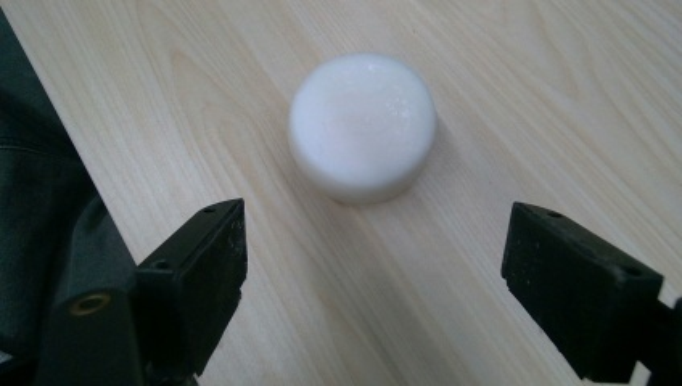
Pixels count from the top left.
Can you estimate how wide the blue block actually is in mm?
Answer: not visible
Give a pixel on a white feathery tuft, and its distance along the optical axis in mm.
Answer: not found
